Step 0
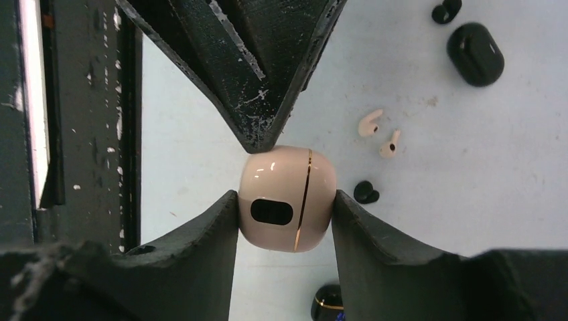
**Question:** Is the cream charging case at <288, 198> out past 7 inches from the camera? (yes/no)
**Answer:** no

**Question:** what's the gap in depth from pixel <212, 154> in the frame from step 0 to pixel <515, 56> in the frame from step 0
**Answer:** 2.3 inches

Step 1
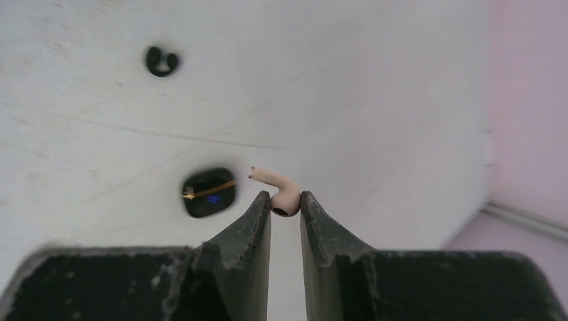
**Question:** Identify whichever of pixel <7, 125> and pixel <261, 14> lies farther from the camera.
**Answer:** pixel <261, 14>

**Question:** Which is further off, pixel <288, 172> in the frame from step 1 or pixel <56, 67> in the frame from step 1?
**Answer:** pixel <288, 172> in the frame from step 1

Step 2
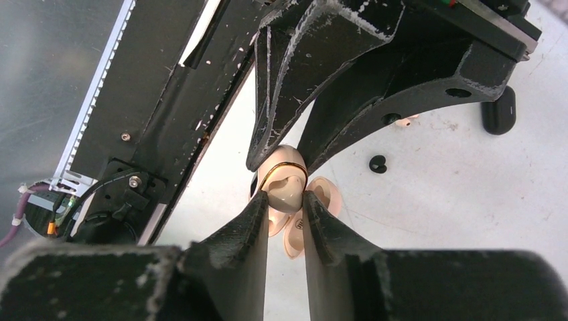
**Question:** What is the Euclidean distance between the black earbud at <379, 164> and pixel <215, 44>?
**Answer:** 9.8 inches

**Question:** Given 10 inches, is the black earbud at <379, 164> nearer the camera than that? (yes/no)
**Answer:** no

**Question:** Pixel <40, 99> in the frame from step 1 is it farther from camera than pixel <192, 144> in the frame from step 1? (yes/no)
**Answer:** no

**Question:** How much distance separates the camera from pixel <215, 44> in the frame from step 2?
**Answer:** 12.3 inches

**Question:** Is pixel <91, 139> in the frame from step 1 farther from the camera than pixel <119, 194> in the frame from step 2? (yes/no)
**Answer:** no

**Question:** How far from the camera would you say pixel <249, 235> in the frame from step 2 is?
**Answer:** 3.5 inches

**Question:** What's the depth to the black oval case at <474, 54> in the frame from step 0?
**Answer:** 10.4 inches

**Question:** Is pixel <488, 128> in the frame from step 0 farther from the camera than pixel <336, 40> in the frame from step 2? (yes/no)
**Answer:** yes

